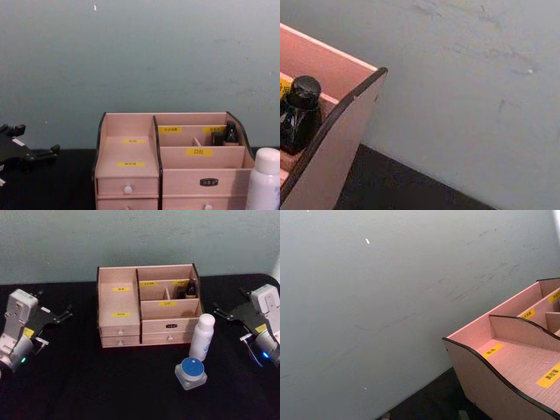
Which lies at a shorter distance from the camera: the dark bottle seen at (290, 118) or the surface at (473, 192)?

dark bottle seen at (290, 118)

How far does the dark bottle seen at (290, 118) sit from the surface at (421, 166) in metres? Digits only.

0.260

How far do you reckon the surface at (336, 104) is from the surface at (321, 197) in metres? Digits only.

0.071

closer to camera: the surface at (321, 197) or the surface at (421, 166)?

surface at (321, 197)

